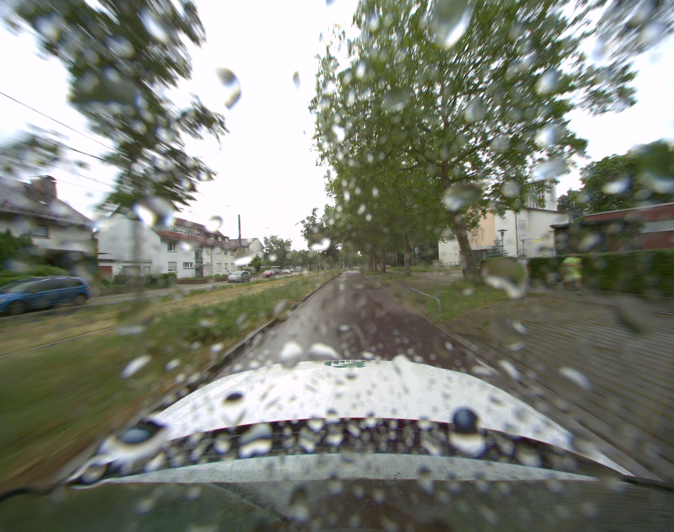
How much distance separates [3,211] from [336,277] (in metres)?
29.5

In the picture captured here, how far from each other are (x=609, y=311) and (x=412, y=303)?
5169 mm

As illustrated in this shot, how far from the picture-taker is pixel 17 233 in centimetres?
1884

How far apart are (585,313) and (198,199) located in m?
9.17

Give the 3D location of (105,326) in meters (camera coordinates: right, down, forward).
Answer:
(-7.07, 1.83, 7.54)

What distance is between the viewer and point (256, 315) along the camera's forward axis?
6.77 meters

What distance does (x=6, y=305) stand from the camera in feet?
38.1

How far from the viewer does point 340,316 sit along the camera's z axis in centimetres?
770

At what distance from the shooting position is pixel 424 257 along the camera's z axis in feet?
248

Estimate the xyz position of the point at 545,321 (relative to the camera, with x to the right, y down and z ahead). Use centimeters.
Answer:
(478, 132, 590)

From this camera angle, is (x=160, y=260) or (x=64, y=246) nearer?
(x=64, y=246)

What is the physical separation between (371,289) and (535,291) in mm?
8342

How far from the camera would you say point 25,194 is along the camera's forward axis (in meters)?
21.9

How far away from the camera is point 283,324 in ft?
23.0

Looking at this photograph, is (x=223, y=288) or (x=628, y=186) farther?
(x=628, y=186)

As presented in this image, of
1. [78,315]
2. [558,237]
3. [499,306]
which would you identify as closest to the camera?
[499,306]

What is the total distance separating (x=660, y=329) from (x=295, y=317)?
7893mm

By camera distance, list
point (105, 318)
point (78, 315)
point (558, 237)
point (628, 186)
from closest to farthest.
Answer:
point (105, 318), point (78, 315), point (558, 237), point (628, 186)

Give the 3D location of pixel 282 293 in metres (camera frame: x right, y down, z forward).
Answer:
(-2.72, 1.32, 11.46)

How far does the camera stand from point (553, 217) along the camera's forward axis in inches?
2009

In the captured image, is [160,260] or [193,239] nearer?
[160,260]

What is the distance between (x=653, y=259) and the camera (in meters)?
7.85

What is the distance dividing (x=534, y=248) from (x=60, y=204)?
74171 mm
